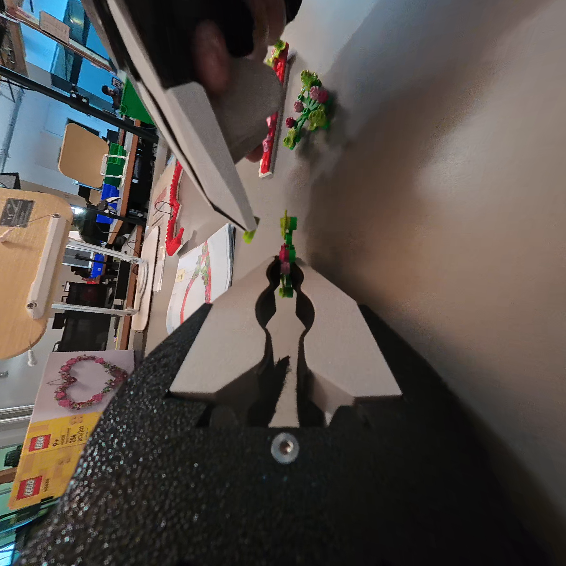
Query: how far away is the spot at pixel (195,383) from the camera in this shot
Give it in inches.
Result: 2.6 inches
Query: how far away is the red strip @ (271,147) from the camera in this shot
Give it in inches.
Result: 8.0 inches
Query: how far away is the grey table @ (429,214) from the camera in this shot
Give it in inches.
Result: 4.1 inches
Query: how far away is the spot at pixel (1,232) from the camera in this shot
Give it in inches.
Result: 17.1 inches
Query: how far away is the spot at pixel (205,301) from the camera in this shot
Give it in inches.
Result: 10.3 inches
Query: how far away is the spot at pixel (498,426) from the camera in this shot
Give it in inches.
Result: 3.1 inches
